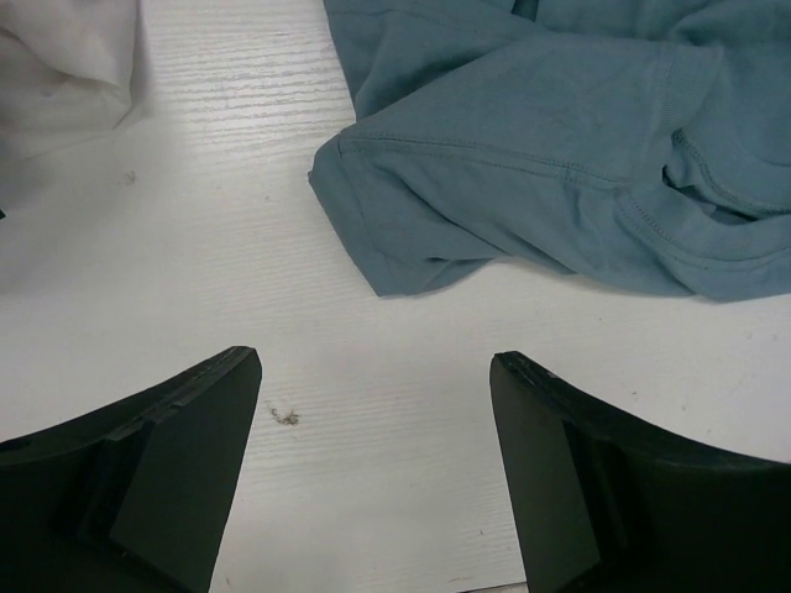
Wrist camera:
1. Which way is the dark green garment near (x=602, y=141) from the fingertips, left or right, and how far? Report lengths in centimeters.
About 10.7 cm right.
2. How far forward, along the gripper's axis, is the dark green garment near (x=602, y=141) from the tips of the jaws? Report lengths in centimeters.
The dark green garment near (x=602, y=141): 12.6 cm.
